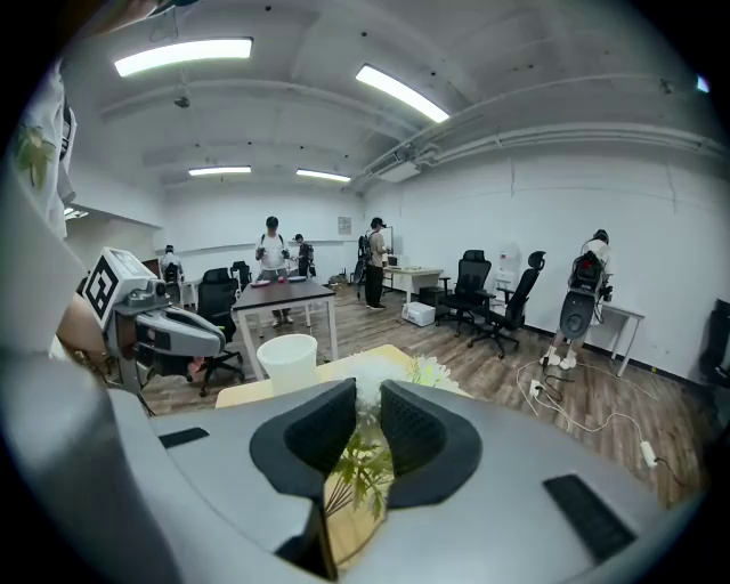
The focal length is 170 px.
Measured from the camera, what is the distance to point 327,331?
260.2cm

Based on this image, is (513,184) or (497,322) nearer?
(497,322)

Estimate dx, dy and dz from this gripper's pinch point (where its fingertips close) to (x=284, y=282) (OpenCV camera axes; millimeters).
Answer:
(-1052, -209, 1989)

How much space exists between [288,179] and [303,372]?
572.8cm

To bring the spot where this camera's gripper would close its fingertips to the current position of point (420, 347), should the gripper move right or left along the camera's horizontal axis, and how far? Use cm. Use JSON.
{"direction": "right", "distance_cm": 67.5}

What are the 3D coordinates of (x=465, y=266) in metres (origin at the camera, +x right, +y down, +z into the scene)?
(1.605, -0.458, 2.584)

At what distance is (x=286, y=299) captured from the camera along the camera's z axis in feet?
4.153

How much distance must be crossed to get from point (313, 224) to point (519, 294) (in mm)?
5380

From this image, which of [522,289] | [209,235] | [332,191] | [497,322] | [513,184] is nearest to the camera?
[522,289]

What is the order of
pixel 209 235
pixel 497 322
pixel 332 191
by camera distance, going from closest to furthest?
pixel 497 322 < pixel 209 235 < pixel 332 191

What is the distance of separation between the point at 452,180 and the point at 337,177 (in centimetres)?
265.2

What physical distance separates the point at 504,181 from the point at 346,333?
369.9cm

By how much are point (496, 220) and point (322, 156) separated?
4164 millimetres

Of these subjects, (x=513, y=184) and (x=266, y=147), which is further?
(x=266, y=147)

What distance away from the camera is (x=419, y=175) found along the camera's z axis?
367.9 centimetres

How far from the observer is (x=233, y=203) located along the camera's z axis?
3.796 metres

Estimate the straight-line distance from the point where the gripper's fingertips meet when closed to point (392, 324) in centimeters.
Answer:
276.5

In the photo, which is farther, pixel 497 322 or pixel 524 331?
pixel 524 331

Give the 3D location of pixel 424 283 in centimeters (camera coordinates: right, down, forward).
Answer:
(129.0, -24.7, 377.0)

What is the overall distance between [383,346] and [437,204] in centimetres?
382.8

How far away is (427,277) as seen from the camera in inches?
147.14

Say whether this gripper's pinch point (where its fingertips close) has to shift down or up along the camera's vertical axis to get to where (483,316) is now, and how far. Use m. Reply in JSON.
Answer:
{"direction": "down", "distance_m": 0.218}

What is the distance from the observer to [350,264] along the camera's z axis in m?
6.060

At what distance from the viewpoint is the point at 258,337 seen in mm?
2294

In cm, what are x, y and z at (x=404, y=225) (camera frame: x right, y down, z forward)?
(98.8, -184.8, 439.0)

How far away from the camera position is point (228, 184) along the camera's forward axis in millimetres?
3574

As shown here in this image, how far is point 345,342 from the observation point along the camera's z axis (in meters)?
2.302
